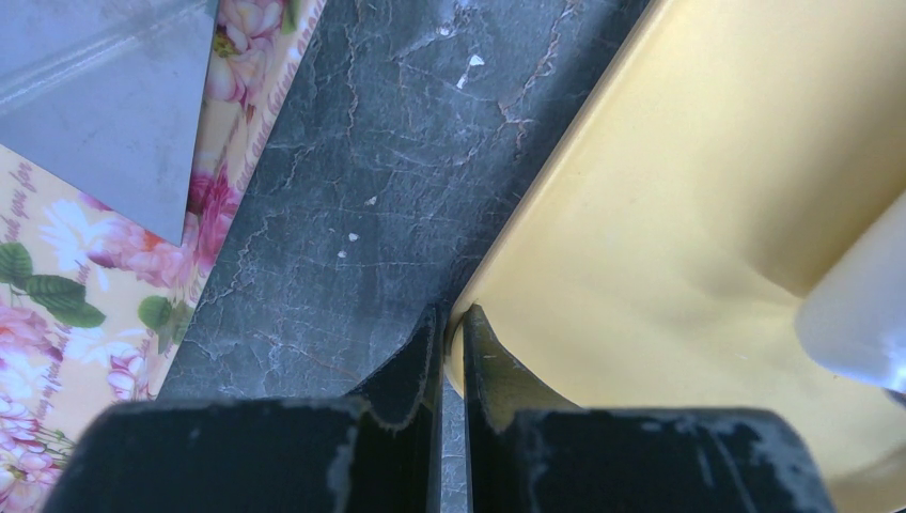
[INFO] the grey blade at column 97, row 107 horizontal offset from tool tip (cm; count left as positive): 8.4
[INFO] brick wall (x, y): can't see any brick wall
